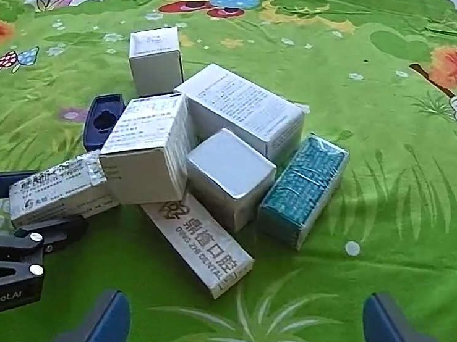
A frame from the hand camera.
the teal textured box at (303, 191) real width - 3.3 centimetres
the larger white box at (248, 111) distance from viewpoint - 24.3 centimetres
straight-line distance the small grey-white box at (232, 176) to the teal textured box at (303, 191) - 4.3 centimetres
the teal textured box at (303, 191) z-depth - 22.1 centimetres
